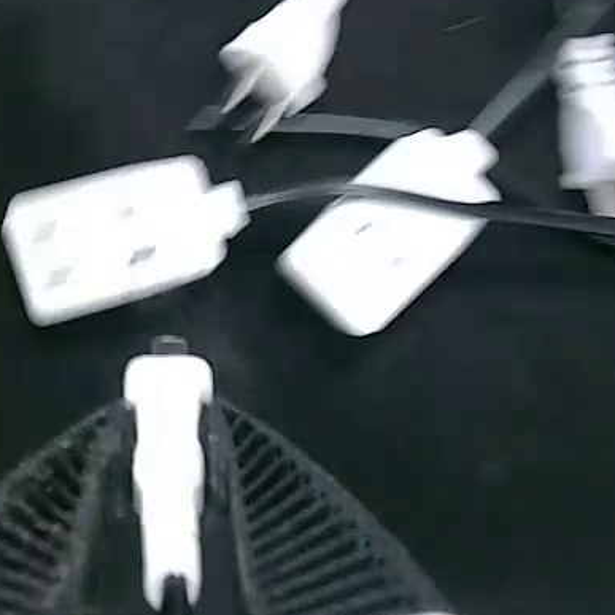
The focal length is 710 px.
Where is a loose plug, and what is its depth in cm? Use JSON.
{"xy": [294, 40], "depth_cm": 19.1}
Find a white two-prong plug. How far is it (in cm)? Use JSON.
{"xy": [170, 495], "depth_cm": 11.9}
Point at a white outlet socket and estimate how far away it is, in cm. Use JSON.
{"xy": [115, 239], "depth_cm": 17.9}
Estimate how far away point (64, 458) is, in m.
0.112
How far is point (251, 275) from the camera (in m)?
0.197
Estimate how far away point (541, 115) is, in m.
0.202
